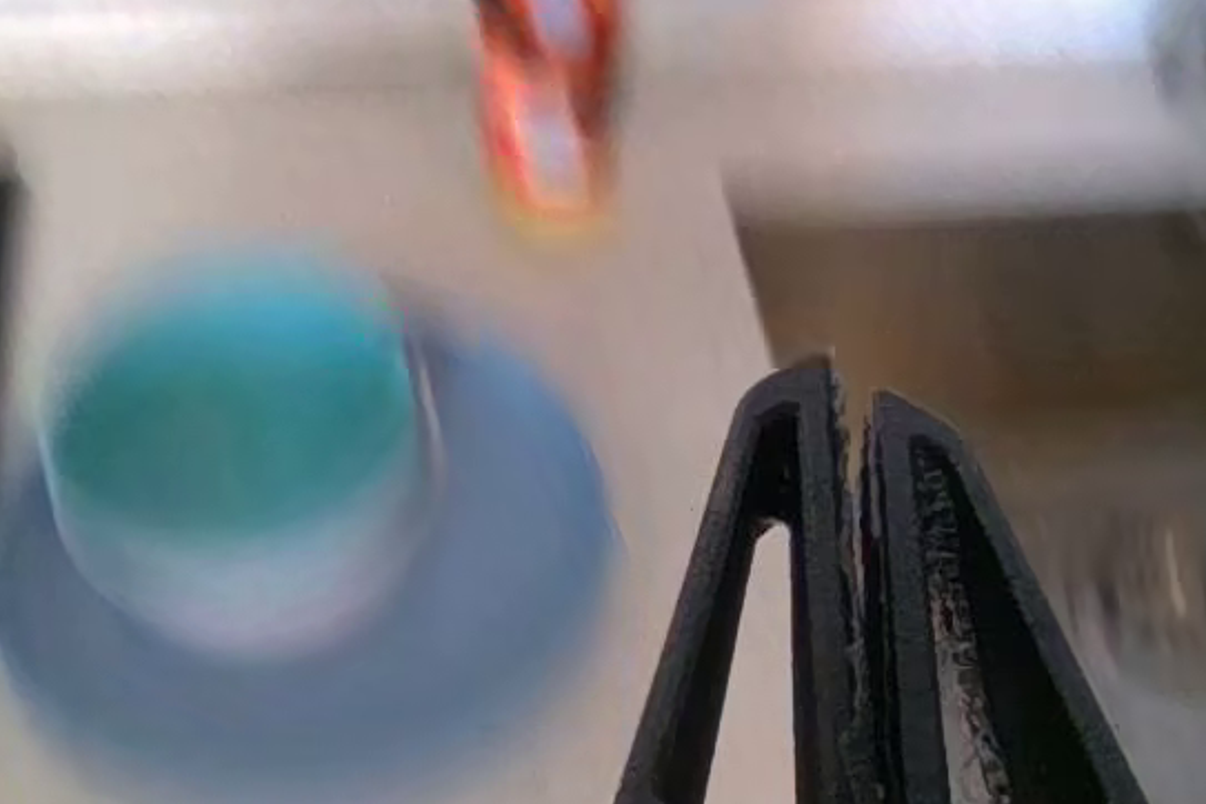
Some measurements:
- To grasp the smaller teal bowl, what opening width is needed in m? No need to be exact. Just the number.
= 0.12
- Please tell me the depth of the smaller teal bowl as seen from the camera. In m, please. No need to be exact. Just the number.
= 0.48
